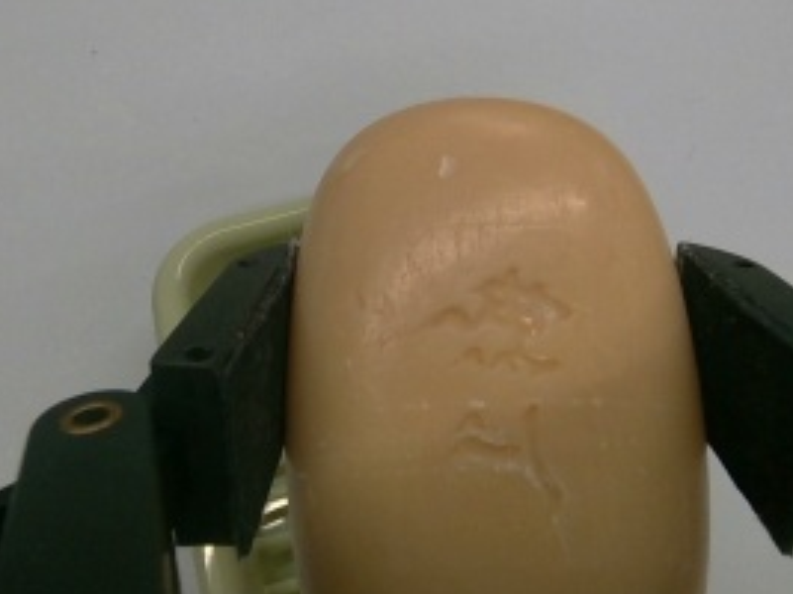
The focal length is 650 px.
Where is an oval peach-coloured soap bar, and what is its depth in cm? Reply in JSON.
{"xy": [494, 420], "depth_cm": 7.4}
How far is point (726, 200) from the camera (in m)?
0.215
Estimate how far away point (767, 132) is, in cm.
23.0
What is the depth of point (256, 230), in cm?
16.3
